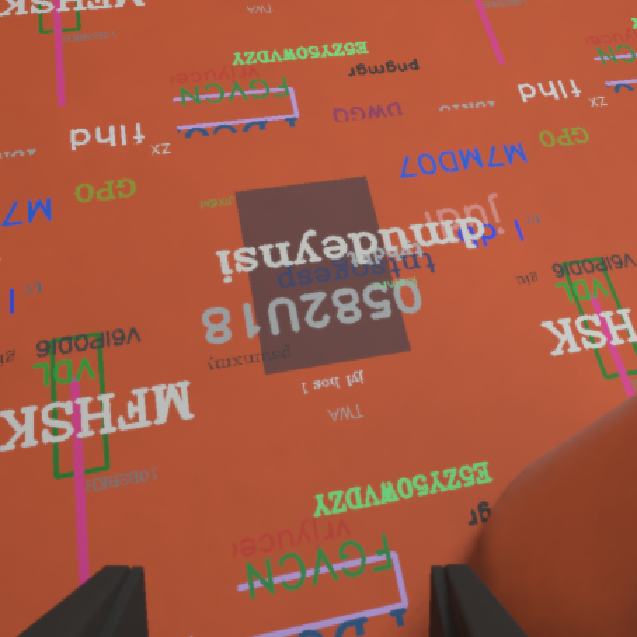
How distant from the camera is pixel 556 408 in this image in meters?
0.199

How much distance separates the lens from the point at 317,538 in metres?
0.182

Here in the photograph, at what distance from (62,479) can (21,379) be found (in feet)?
0.099

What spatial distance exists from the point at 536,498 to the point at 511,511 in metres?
0.018

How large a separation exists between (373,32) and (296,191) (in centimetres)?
7.5

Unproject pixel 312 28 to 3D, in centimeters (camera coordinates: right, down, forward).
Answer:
(-0.2, -10.5, 25.2)

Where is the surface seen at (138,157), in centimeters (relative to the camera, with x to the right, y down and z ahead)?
(-5.7, -5.1, 22.5)

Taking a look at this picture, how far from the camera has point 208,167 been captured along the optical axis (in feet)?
0.739

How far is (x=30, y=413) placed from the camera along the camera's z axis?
0.191 meters

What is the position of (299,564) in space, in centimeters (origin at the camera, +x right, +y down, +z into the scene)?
(-0.5, 6.1, 17.9)

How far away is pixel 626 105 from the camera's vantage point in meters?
0.246

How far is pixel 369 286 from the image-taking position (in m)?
0.211

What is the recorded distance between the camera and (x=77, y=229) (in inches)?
8.42

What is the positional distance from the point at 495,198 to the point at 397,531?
0.110 meters

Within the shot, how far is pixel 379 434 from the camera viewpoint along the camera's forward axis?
19.4cm

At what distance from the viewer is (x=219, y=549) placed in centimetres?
18.0

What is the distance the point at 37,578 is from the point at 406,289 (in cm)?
12.3
